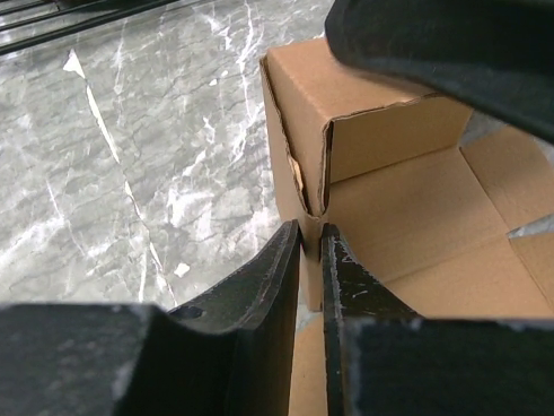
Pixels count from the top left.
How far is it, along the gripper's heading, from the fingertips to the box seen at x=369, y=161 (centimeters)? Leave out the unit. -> 7.6
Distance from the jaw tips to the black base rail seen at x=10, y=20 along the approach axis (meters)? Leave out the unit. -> 0.184
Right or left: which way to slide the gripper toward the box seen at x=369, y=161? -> right
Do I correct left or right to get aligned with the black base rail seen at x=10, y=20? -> left
